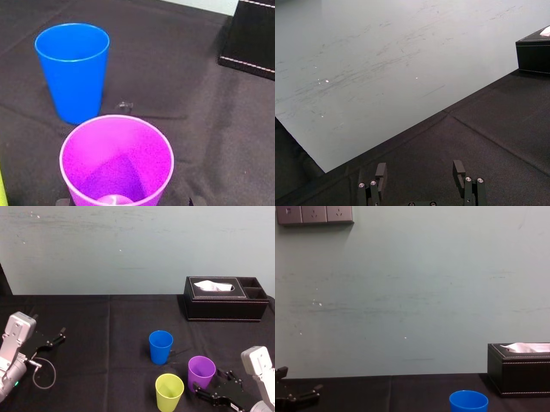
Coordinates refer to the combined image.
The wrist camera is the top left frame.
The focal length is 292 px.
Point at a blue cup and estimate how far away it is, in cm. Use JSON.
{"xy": [72, 71], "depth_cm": 23.7}
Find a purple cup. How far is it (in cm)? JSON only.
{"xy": [116, 178], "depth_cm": 22.1}
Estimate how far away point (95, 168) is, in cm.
20.8
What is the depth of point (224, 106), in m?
0.315
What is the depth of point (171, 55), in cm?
38.6
